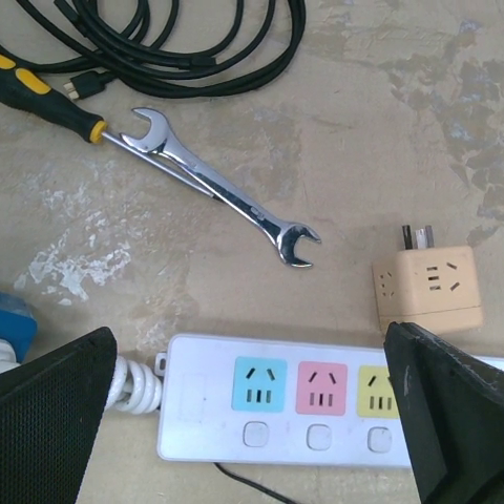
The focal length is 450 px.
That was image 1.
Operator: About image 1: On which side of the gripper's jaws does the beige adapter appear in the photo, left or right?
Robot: right
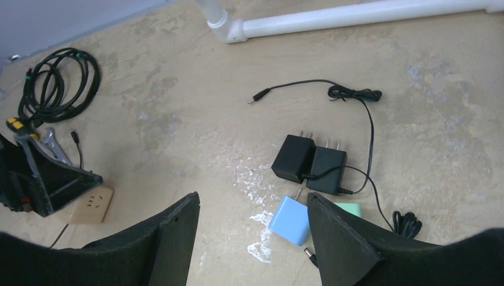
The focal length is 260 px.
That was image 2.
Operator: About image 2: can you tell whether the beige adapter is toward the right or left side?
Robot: left
